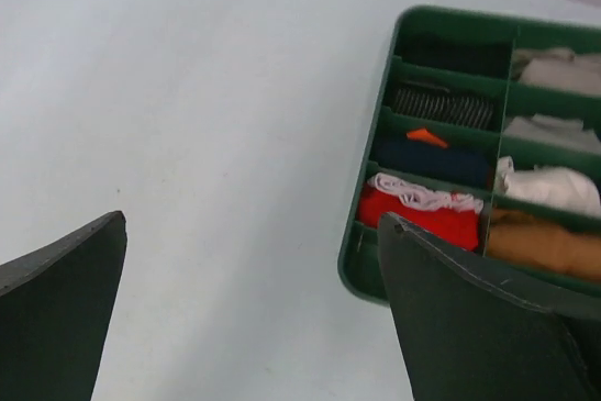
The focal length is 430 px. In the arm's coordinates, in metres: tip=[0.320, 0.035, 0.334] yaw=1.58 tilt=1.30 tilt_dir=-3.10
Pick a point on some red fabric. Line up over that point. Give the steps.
Red fabric: pixel (458, 227)
Going straight down, the gripper lands at: (293, 311)
Gap right in the image ≈ 0.155 m
Gap up in the image ≈ 0.063 m
Image right, in the arm's axes = (cos(yaw), sin(yaw)) = (cos(1.58), sin(1.58)) = (-0.009, 1.000)
Image up, in the arm's axes = (-sin(yaw), cos(yaw)) = (-1.000, -0.009)
Move = gap right * image right + gap up * image up = 0.155 * (-0.009, 1.000) + 0.063 * (-1.000, -0.009) = (-0.064, 0.154) m
New position = tip + move = (0.320, 0.035) + (-0.064, 0.154) = (0.256, 0.189) m
Distance to move = sqrt((-0.064)^2 + 0.154^2) = 0.167 m
Lined up to begin with (within 0.02 m)? 0.167 >= 0.02, so no
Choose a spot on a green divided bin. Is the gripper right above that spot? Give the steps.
Green divided bin: pixel (465, 28)
Going straight down, the gripper lands at: (293, 311)
Gap right in the image ≈ 0.193 m
Gap up in the image ≈ 0.267 m
Image right, in the arm's axes = (cos(yaw), sin(yaw)) = (cos(1.58), sin(1.58)) = (-0.009, 1.000)
Image up, in the arm's axes = (-sin(yaw), cos(yaw)) = (-1.000, -0.009)
Move = gap right * image right + gap up * image up = 0.193 * (-0.009, 1.000) + 0.267 * (-1.000, -0.009) = (-0.269, 0.191) m
New position = tip + move = (0.320, 0.035) + (-0.269, 0.191) = (0.051, 0.226) m
Distance to move = sqrt((-0.269)^2 + 0.191^2) = 0.330 m
Lined up (within 0.02 m)? 0.330 >= 0.02, so no
